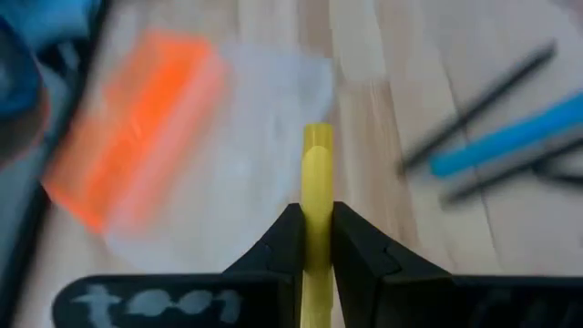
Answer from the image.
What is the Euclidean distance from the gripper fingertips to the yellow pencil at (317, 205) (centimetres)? 1.7 cm
